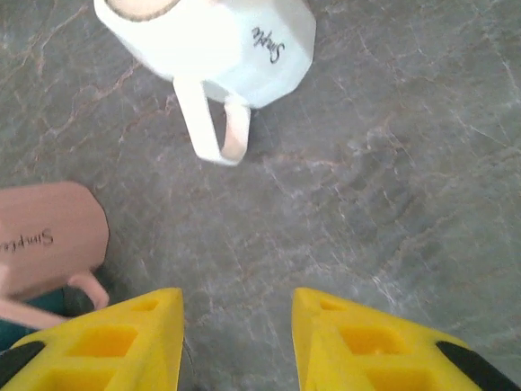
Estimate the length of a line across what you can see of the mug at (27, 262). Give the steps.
Actual span ≈ 9.4 cm
Edges: (27, 186), (27, 325)
Span in the image = 325 - 186 = 139 px
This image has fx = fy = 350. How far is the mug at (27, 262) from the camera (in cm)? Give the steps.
Distance = focal length * actual span / span in the image = 350 * 9.4 / 139 = 23.7 cm
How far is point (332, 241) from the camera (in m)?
0.216
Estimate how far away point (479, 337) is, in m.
0.189
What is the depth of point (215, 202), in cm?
24.6
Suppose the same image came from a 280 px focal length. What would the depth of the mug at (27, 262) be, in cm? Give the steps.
Distance = focal length * actual span / span in the image = 280 * 9.4 / 139 = 18.9 cm
